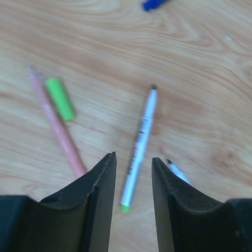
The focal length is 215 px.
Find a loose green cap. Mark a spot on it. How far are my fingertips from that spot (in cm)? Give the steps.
Where the fingertips would meet: pixel (133, 160), depth ≈ 14.9 cm
Loose green cap: pixel (60, 99), depth ≈ 20.6 cm
Forward = object depth − fingertip depth = 20.6 − 14.9 = 5.7 cm
Right of the fingertips ≈ -7.0 cm
Down from the fingertips ≈ -5.2 cm
Total distance = √(forward² + right² + down²) = √(5.7² + (-7.0)² + (-5.2)²) = 10.4 cm
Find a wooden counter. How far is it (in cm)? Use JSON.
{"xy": [218, 66], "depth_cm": 23.0}
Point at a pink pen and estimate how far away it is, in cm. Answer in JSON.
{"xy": [56, 123], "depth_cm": 21.1}
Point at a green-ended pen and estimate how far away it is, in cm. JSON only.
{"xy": [139, 145], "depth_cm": 21.8}
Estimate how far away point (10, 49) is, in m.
0.210
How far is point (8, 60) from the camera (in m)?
0.210
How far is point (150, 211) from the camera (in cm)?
23.1
